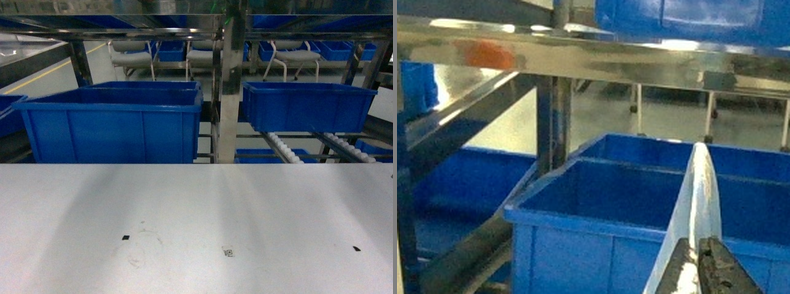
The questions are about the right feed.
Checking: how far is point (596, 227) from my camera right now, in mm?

approx. 661 mm

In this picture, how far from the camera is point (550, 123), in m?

approx. 1.334 m

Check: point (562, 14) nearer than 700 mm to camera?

no

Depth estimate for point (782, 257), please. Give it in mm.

approx. 614 mm

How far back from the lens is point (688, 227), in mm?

approx. 111 mm

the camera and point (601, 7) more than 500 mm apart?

yes

